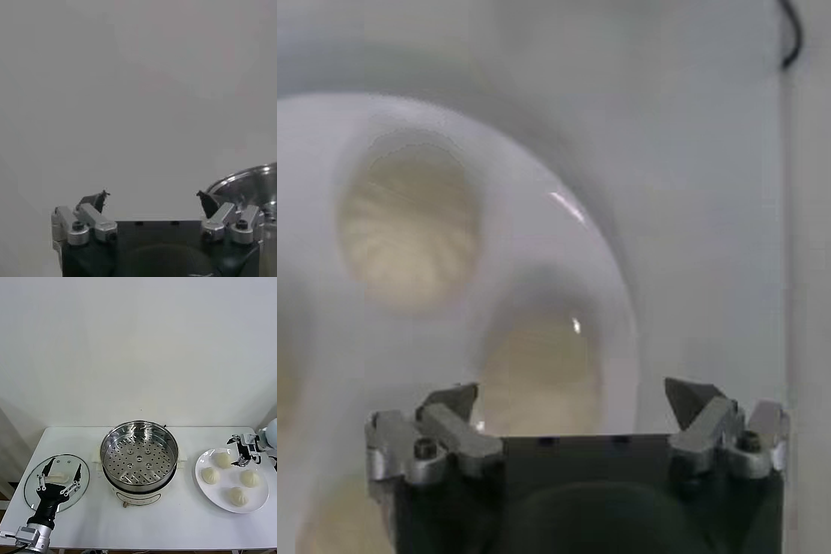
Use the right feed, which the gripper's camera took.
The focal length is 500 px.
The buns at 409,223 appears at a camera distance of 0.298 meters.
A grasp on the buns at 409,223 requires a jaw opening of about 0.082 meters.
